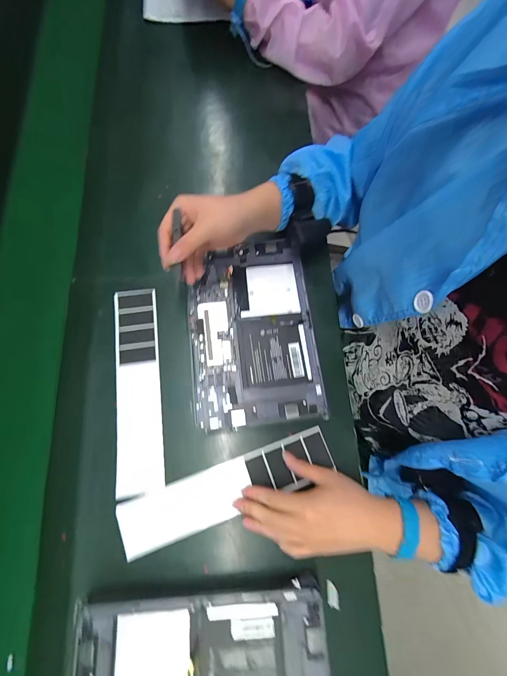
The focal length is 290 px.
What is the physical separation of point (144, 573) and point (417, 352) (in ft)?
1.294

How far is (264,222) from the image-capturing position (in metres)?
0.387

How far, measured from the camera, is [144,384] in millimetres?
401

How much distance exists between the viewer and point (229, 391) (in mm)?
373

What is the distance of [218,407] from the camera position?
36.6 cm

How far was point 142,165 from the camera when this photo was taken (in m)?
0.632

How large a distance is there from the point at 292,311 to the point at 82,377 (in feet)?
1.030

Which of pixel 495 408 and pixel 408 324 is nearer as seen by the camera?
pixel 495 408

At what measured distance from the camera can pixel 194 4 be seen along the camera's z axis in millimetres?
554

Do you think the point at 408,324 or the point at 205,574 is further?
the point at 205,574

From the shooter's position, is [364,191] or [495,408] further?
[364,191]

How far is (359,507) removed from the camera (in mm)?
315

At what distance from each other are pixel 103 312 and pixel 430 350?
1.356 feet

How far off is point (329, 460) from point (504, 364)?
0.745 feet

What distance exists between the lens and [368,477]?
506 mm

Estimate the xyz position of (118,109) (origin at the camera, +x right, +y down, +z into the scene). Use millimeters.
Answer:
(-221, -374, 480)

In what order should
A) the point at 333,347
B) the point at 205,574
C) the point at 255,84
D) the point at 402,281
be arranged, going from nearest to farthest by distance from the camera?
the point at 402,281
the point at 205,574
the point at 333,347
the point at 255,84

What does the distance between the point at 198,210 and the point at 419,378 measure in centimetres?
30.5

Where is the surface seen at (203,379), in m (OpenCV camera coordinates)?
(-0.063, 0.053, 0.376)

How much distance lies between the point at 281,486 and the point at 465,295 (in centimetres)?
29.1

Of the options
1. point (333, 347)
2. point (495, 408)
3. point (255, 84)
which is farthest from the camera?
point (255, 84)

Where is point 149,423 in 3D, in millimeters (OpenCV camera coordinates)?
(-138, 113, 389)

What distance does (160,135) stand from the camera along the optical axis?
54.2cm
